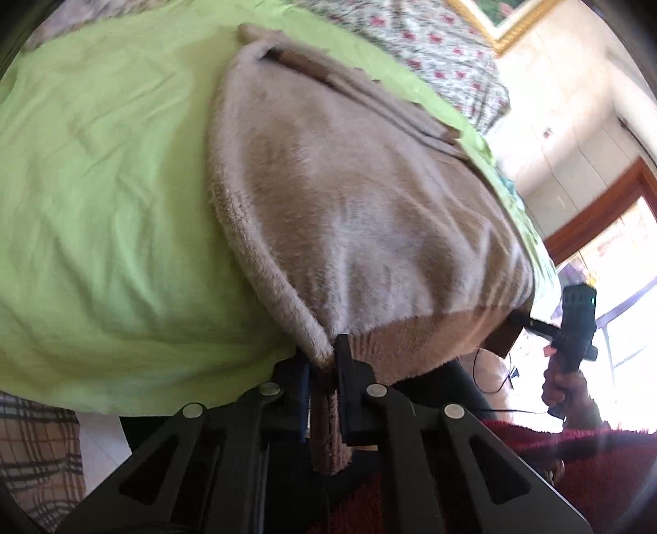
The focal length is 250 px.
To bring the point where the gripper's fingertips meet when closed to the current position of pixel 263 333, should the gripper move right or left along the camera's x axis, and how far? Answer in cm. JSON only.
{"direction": "left", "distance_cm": 2.8}

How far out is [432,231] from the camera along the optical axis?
0.556ft

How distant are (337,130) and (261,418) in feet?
0.677

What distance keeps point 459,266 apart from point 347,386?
0.141 meters

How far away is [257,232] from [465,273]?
15.9 centimetres

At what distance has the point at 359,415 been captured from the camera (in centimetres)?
7.0

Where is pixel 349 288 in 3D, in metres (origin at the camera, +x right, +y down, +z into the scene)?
(0.013, 0.006, 0.127)

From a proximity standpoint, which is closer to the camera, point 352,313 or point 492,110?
point 352,313

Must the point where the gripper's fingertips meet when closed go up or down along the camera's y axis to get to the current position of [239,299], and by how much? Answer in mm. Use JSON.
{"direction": "up", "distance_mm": 25}

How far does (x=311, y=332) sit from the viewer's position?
0.100 meters

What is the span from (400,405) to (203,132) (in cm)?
15.0

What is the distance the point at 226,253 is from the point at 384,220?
0.099 m

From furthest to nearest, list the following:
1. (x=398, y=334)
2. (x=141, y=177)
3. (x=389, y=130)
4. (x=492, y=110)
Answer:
(x=492, y=110) > (x=389, y=130) > (x=398, y=334) > (x=141, y=177)

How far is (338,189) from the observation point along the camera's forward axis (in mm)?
142

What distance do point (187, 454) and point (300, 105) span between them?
231mm

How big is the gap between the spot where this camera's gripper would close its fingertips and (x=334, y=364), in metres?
0.031

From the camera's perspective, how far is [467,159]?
1.345 ft

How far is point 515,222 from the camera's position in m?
0.357

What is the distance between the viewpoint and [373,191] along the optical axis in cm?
15.9

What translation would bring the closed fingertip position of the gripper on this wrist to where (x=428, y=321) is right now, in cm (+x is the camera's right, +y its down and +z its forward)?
(7.5, -0.2, 3.7)

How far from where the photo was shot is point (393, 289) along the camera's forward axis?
0.472 feet

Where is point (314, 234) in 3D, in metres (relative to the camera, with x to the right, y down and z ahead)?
(-0.004, -0.020, 0.120)

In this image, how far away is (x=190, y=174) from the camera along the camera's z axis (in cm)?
9.6

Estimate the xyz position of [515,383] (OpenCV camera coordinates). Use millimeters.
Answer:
(994, 558, 951)

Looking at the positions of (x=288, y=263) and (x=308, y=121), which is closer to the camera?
(x=288, y=263)

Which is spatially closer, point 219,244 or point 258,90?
point 219,244

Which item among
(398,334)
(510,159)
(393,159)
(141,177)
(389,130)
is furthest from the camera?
(510,159)
